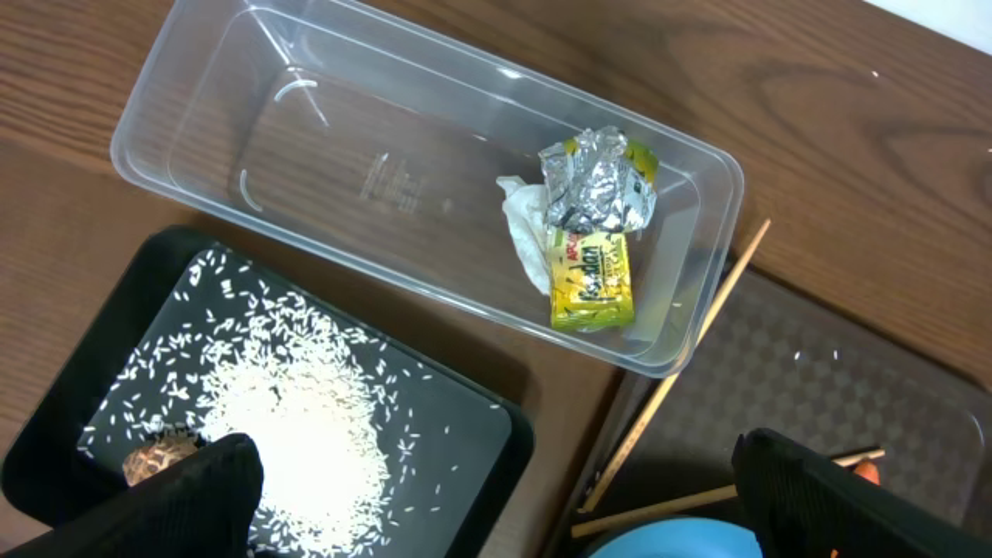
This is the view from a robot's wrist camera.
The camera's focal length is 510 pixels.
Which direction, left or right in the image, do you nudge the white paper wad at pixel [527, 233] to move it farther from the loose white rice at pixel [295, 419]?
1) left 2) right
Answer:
2
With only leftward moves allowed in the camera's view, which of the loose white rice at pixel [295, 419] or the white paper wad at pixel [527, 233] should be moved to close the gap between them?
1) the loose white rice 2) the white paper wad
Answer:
2
